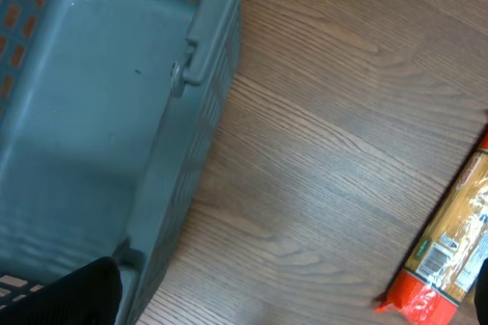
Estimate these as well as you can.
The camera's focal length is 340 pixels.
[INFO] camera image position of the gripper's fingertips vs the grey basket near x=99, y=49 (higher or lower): lower
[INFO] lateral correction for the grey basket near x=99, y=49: left
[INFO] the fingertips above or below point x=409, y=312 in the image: above
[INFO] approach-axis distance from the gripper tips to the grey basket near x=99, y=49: 36.2 centimetres
